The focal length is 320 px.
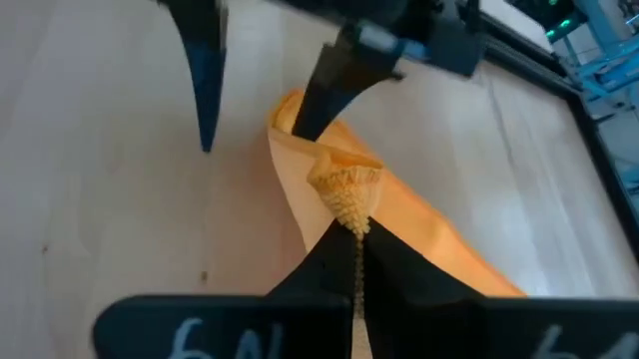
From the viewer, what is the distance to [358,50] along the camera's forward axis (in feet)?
0.46

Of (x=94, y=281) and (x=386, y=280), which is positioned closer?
(x=386, y=280)

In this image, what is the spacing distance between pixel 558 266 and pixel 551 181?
121mm

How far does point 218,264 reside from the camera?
173mm

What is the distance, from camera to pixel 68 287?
0.14 m

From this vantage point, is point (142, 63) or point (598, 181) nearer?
point (142, 63)

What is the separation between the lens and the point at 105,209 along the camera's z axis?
0.511 feet

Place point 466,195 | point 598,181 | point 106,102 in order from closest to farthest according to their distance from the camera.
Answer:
point 106,102 → point 466,195 → point 598,181

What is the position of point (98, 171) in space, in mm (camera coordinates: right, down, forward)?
(-110, -5, 161)

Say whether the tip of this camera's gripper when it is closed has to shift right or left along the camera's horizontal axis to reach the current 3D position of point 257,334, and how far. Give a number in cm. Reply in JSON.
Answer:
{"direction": "left", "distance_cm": 1.7}

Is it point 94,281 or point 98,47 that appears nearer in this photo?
point 94,281

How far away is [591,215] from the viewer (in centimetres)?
44.2

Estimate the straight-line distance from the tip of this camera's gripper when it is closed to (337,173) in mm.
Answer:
22

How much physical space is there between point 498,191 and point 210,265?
0.995 ft

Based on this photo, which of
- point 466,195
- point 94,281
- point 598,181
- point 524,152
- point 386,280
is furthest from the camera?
point 598,181

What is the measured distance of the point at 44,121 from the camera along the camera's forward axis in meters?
0.16

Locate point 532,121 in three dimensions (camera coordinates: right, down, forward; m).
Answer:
(0.303, -0.084, 0.455)

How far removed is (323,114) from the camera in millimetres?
165

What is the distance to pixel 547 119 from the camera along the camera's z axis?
48.8cm

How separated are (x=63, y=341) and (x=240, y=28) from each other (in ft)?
0.71

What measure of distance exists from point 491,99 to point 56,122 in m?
0.44

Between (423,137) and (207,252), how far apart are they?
22.5 centimetres

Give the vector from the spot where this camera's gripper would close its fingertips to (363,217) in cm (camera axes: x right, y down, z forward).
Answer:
(0.3, -0.7, -1.3)

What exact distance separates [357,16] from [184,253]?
0.470 ft

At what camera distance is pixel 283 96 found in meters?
0.24

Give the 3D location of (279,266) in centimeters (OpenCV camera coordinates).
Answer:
(-2.3, 5.0, 19.0)

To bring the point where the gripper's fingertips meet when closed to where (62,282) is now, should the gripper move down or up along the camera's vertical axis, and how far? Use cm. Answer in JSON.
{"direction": "down", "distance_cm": 2.5}
